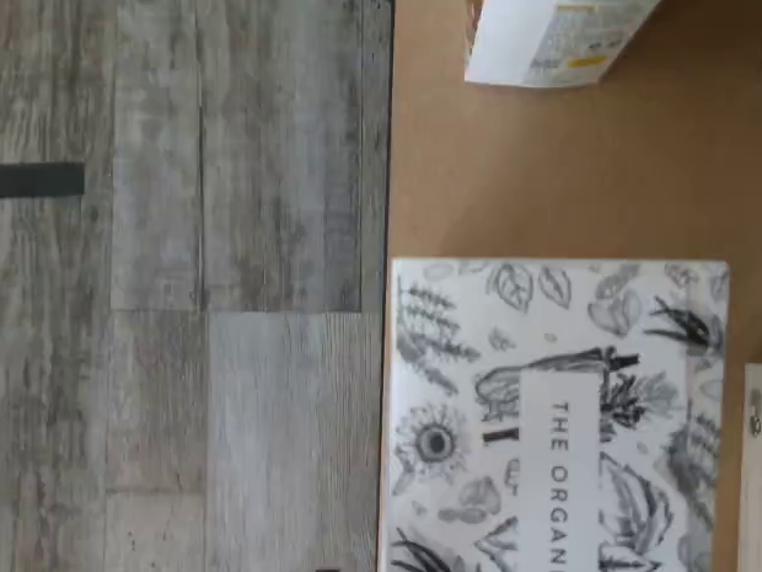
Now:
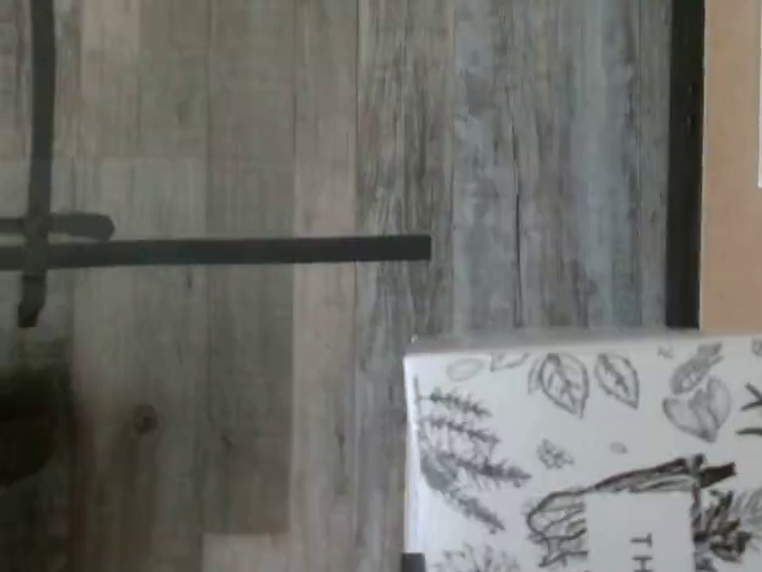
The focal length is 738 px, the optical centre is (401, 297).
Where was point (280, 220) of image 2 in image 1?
out of view
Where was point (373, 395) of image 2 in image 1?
[3, 378]
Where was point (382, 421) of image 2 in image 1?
[16, 413]
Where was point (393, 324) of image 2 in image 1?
[33, 281]
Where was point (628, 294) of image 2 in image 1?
[346, 243]
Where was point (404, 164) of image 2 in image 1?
[51, 65]
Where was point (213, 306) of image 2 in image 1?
out of view
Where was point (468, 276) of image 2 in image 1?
[135, 217]
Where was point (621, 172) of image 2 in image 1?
[337, 80]
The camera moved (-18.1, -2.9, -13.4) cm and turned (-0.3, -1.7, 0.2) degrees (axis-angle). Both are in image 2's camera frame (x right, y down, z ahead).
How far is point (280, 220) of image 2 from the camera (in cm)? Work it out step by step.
Same point in image 1: out of view, so can't triangulate
Depth ≈ 55.1 cm
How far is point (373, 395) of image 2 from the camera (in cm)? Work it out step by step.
Same point in image 1: (3, 378)
Lens distortion: small
With the camera's turn undone = (3, 378) rotated by (0.3, 1.7, -0.2) degrees = (31, 374)
Parallax in x = 31 − 373 = -342 px
Pixels from centre = 31 − 401 = -370 px
Depth = (focal length × move right − pixels from centre × move ahead) ÷ parallax = (738 × (-18.1) − (-370) × (-13.4)) ÷ (-342) = (-13357.8 − 4958) ÷ (-342) = -18315.8 ÷ (-342) = 53.6 cm
